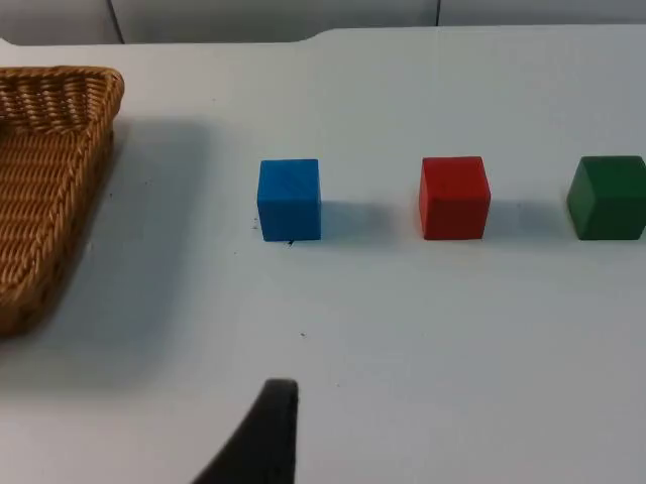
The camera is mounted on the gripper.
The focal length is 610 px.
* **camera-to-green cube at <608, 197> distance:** 47 cm
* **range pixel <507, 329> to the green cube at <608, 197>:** 13 cm
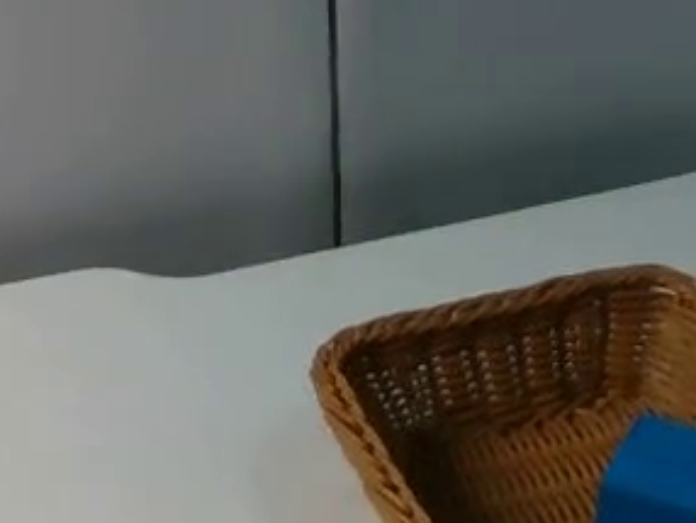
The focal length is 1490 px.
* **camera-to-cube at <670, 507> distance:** 57 cm
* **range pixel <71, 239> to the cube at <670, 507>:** 42 cm
